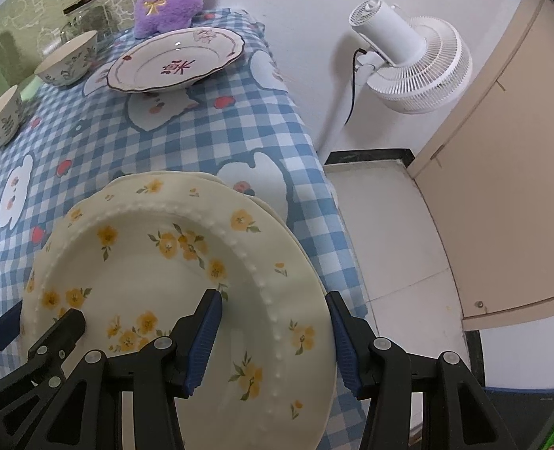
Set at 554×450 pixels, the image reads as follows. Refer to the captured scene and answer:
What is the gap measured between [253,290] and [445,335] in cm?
118.4

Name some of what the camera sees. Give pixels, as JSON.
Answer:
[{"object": "matching plate", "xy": [269, 209]}]

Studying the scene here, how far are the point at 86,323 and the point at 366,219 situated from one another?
3.466 ft

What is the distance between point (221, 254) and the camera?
0.118 m

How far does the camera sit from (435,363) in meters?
0.063

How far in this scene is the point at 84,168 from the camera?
0.609 feet

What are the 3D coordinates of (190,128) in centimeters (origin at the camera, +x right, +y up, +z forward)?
(-8.2, 9.3, 21.0)

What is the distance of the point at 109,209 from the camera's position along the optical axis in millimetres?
124

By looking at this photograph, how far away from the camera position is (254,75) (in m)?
0.248

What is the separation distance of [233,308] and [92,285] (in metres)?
0.100

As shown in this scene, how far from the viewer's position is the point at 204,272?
0.409ft

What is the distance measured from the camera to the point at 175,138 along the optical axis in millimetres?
204

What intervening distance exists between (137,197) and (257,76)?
0.206 metres

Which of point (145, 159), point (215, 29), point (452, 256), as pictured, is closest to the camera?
point (145, 159)

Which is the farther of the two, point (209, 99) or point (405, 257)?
point (405, 257)

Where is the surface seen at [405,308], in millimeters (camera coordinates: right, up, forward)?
(546, -347, 890)

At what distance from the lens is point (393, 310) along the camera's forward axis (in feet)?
2.908

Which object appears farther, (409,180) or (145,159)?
(409,180)
